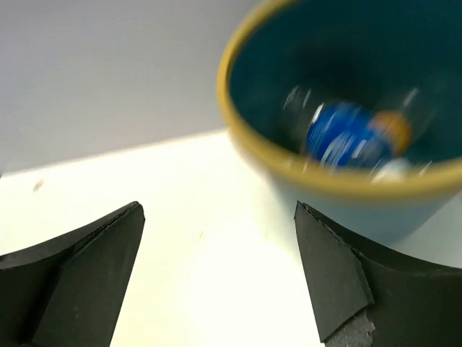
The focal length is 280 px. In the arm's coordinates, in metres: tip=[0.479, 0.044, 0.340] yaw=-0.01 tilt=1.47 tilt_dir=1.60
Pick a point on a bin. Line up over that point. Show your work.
Bin: pixel (289, 171)
Where the gripper would land: (292, 305)
Offset right in the image ≈ 0.036 m
Offset up in the image ≈ 0.034 m
Image right, in the arm's axes = (cos(yaw), sin(yaw)) = (cos(-0.01), sin(-0.01)) = (1.000, -0.010)
Image up, in the arm's axes = (-sin(yaw), cos(yaw)) = (0.010, 1.000)
Move = offset right × image right + offset up × image up = 0.036 × (1.000, -0.010) + 0.034 × (0.010, 1.000) = (0.036, 0.034) m
Target = tip + move = (0.479, 0.044) + (0.036, 0.034) = (0.515, 0.078) m
Length of the move = √(0.036² + 0.034²) = 0.050 m
Already lined up (within 0.02 m)? 0.050 ≥ 0.02, so no
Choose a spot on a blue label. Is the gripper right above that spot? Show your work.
Blue label: pixel (341, 138)
Where the gripper would land: (292, 305)
Offset right in the image ≈ 0.090 m
Offset up in the image ≈ 0.140 m
Image right, in the arm's axes = (cos(yaw), sin(yaw)) = (cos(-0.01), sin(-0.01)) = (1.000, -0.010)
Image up, in the arm's axes = (-sin(yaw), cos(yaw)) = (0.010, 1.000)
Move = offset right × image right + offset up × image up = 0.090 × (1.000, -0.010) + 0.140 × (0.010, 1.000) = (0.091, 0.139) m
Target = tip + move = (0.479, 0.044) + (0.091, 0.139) = (0.570, 0.183) m
Length of the move = √(0.091² + 0.139²) = 0.166 m
Lined up (within 0.02 m)? 0.166 ≥ 0.02, so no
